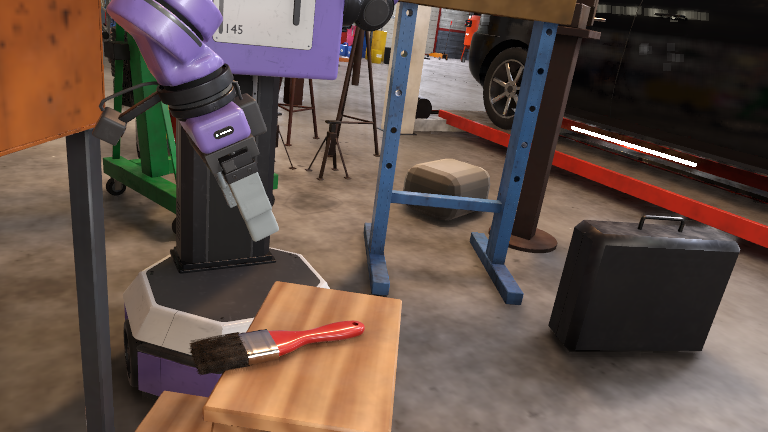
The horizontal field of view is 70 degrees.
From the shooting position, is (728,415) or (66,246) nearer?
(728,415)

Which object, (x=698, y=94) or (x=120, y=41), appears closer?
(x=120, y=41)

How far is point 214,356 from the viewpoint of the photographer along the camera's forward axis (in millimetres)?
635

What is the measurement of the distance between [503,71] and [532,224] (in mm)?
2178

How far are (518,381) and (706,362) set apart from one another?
69.4 centimetres

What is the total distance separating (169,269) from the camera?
136.4 cm

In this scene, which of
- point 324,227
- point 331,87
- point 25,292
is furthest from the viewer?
point 331,87

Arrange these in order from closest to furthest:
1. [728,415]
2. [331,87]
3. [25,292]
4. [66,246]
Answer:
[728,415] < [25,292] < [66,246] < [331,87]

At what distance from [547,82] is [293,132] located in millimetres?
2227

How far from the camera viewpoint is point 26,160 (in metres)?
2.74

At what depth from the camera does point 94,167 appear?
2.311 feet

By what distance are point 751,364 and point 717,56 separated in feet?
5.82

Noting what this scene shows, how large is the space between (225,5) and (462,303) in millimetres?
1275

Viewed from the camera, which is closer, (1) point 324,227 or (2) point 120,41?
(2) point 120,41

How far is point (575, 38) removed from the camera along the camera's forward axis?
7.323 feet

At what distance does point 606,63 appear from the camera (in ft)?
11.22

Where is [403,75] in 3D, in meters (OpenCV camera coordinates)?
(0.066, -0.477, 1.870)

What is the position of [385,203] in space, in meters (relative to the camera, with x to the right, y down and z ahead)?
(0.006, -0.046, 2.028)

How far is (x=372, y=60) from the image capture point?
413.94 inches

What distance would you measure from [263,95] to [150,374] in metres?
0.68

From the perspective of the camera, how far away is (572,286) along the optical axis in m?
1.67

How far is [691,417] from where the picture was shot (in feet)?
4.87

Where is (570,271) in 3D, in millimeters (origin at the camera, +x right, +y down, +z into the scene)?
(572, 170, 1690)
